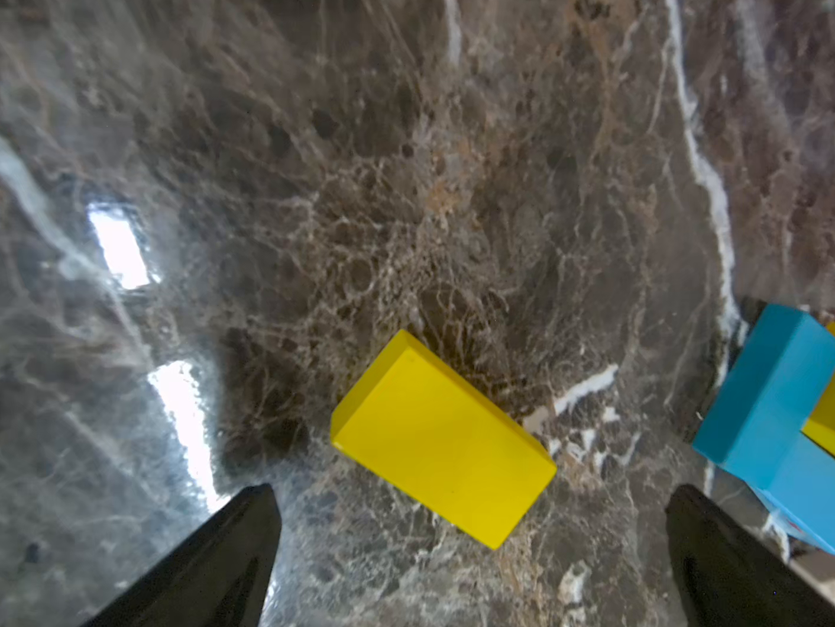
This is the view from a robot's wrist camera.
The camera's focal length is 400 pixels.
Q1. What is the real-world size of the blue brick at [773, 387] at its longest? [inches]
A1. 2.3 in

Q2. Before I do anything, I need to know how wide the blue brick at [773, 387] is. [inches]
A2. 1.3 in

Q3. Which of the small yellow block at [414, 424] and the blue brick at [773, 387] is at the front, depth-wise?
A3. the small yellow block

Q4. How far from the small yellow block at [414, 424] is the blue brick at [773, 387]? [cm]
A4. 12.9 cm

